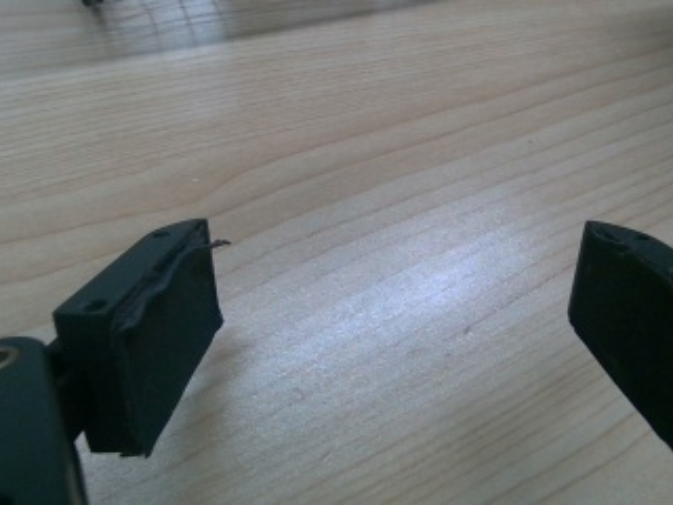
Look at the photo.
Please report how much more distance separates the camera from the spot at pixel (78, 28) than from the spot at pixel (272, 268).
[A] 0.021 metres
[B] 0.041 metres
[B] 0.041 metres
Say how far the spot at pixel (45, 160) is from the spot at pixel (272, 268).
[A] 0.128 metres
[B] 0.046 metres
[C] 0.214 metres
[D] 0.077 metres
[D] 0.077 metres
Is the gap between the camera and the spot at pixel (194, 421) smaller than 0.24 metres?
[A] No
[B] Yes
[B] Yes
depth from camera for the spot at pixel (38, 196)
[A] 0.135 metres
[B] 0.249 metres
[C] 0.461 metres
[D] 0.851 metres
[A] 0.135 metres
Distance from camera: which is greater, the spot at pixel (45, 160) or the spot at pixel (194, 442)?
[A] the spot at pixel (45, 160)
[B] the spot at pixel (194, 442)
[A] the spot at pixel (45, 160)
